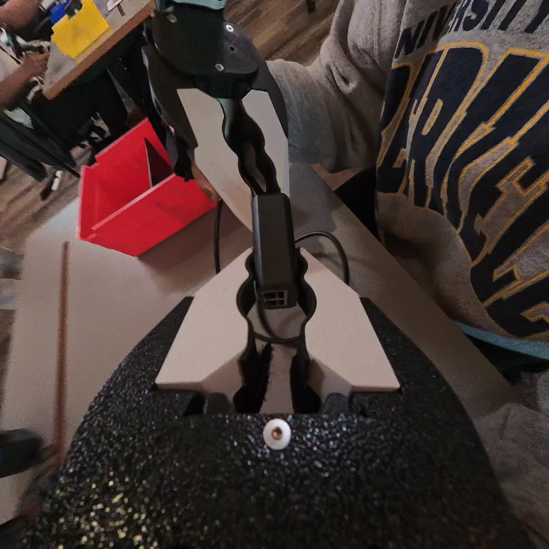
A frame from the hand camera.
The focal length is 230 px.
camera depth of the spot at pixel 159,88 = 5.6 in
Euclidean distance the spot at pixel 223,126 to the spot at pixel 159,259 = 14.1 in
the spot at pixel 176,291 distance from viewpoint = 15.9 in
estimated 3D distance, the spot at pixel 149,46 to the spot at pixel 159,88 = 1.2 in
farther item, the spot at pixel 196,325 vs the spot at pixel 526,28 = the spot at pixel 526,28
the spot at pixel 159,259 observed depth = 17.7 in
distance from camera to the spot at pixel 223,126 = 6.0 in
